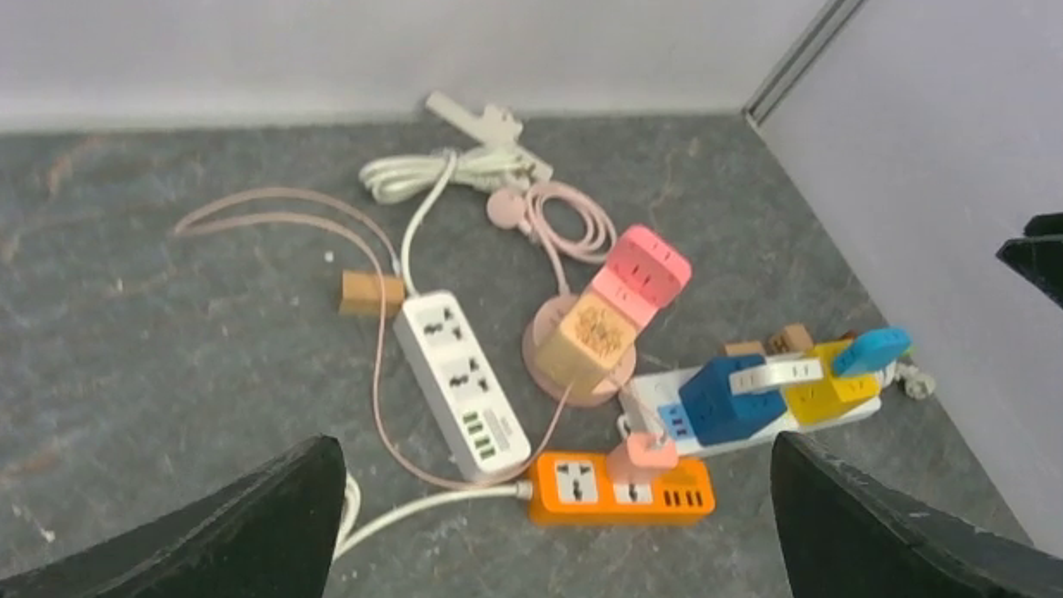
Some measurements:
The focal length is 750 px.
To set a cup at the far right of the pair in the image, next to which object should it go, the white socket strip at x=457, y=379 or the pink plug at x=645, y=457?
(A) the white socket strip
(B) the pink plug
(B) the pink plug
Turn the image a quarter turn anticlockwise: which of the orange socket strip at x=579, y=497 or the white socket strip at x=457, y=379 is then nearer the left-hand edge?
(A) the orange socket strip
(B) the white socket strip
(B) the white socket strip
To slide the white socket strip at x=457, y=379 horizontally in the image until it touches the pink plug, which way does the white socket strip at x=457, y=379 move, right or left?
(A) left
(B) right
(B) right
